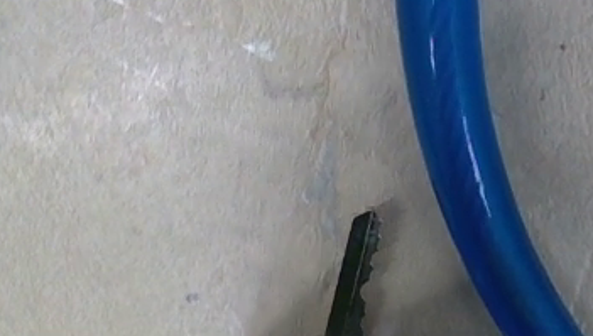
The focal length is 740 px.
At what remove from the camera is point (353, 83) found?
0.432 feet

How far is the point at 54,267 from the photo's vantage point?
0.502 ft

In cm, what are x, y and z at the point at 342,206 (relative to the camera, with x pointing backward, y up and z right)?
(-13.9, -0.8, 0.9)

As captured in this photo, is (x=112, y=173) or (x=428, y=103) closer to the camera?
(x=428, y=103)

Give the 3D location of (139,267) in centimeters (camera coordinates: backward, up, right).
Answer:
(-15.0, -2.0, -3.2)

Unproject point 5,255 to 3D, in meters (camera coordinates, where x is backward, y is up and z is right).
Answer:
(-0.154, -0.018, -0.060)

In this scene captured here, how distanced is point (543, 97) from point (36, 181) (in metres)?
0.097

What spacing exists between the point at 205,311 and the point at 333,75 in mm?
56

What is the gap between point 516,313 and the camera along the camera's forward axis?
0.404ft

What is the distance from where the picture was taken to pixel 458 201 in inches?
4.69

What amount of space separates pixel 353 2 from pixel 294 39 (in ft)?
0.039

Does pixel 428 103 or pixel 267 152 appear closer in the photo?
pixel 428 103

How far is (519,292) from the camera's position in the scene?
0.399 feet

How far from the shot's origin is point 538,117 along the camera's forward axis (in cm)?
12.8

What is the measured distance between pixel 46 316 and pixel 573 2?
0.396ft

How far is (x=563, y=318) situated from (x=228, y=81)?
0.238 feet

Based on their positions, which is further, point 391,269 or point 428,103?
point 391,269

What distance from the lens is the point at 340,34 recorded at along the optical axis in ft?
0.425

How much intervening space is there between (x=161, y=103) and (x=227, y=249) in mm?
31

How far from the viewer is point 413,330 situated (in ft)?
0.477

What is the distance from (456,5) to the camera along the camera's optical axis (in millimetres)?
110
